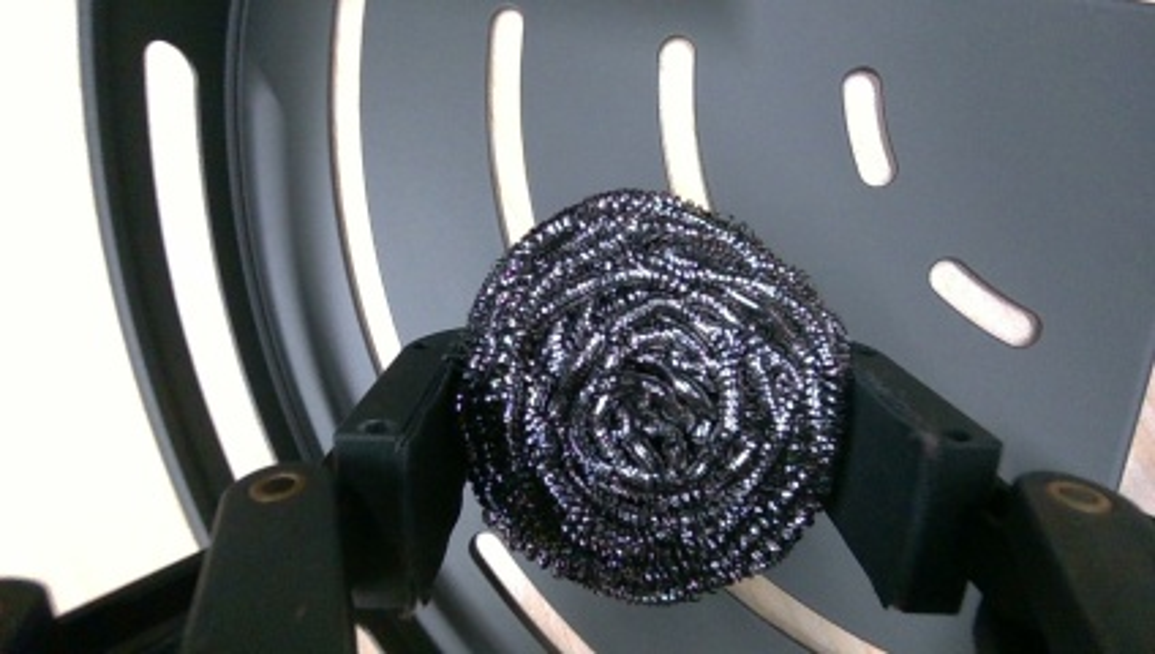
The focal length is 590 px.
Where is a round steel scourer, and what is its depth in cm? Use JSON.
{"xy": [655, 374], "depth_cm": 6.7}
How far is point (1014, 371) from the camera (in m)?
0.129
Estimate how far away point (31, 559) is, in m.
0.163
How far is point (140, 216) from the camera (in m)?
0.116
